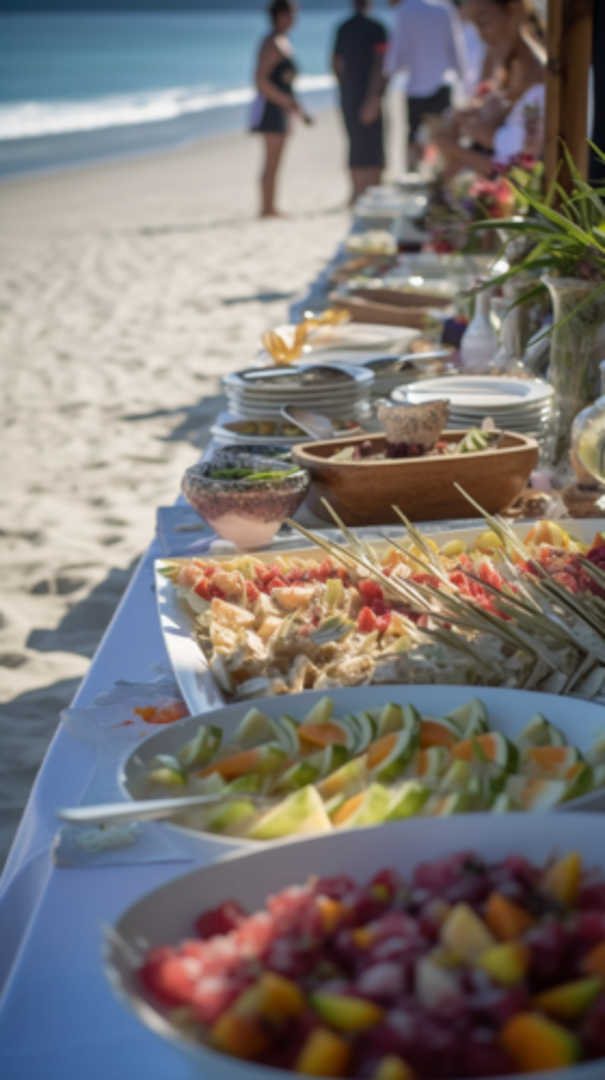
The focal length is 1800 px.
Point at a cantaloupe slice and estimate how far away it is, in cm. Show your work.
Location: (487, 750)
Edges: (452, 748), (517, 754)
Apparent size = √((517 − 452)² + (754 − 748)²) = 65 px
Actual size ≈ 6.7 cm
Distance = focal length × actual size ÷ apparent size = 1800 × 6.7 ÷ 65 = 185.5 cm
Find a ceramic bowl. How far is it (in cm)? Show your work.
Location: (245, 497)
Edges: (184, 493), (301, 502)
Apparent size = √((301 − 184)² + (502 − 493)²) = 117 px
Actual size ≈ 16.8 cm
Distance = focal length × actual size ÷ apparent size = 1800 × 16.8 ÷ 117 = 258.5 cm
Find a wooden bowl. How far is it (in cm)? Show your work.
Location: (415, 480)
Edges: (312, 484), (534, 467)
Apparent size = √((534 − 312)² + (484 − 467)²) = 223 px
Actual size ≈ 33.4 cm
Distance = focal length × actual size ÷ apparent size = 1800 × 33.4 ÷ 223 = 269.6 cm
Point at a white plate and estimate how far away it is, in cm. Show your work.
Location: (482, 392)
Edges: (394, 394), (552, 392)
Apparent size = √((552 − 394)² + (394 − 392)²) = 158 px
Actual size ≈ 27.3 cm
Distance = focal length × actual size ÷ apparent size = 1800 × 27.3 ÷ 158 = 311.0 cm
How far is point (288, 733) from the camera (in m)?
1.92
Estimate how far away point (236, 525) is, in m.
2.59
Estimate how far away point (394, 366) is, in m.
3.58
